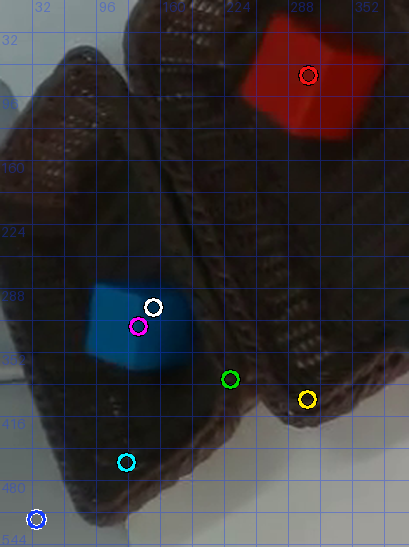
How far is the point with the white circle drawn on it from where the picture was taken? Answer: approx. 27.1 inches
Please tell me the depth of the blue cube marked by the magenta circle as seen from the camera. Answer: approx. 26.9 inches
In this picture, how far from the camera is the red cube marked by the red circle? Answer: approx. 23.1 inches
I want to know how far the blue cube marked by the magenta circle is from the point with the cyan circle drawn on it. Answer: approx. 4.9 inches
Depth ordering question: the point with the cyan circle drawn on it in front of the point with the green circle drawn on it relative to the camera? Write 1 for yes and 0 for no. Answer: 0
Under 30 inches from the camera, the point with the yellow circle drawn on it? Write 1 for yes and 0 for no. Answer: 1
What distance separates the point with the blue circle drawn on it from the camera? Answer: approx. 29.9 inches
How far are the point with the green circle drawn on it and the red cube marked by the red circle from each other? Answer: approx. 6.9 inches
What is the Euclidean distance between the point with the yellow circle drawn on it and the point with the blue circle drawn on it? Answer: approx. 10.7 inches
